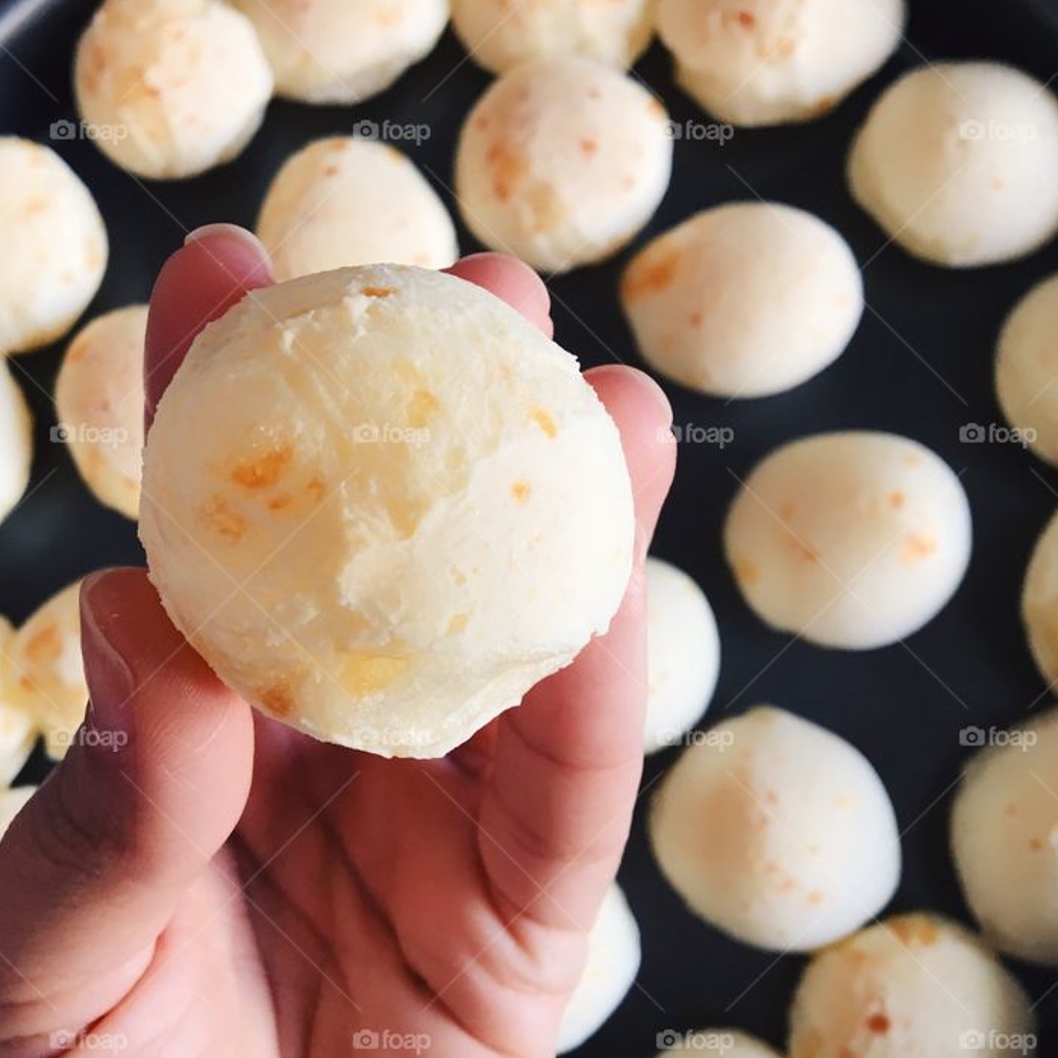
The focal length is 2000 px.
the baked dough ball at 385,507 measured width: 5.0 centimeters
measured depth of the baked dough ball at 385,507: 19.9 centimeters
